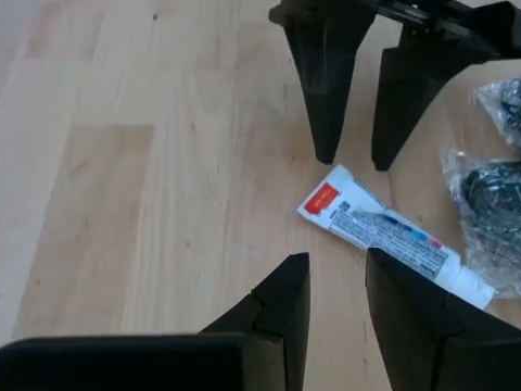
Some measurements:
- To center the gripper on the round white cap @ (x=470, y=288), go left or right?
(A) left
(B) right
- (B)
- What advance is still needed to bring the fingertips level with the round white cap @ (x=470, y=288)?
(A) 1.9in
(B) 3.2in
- (A)
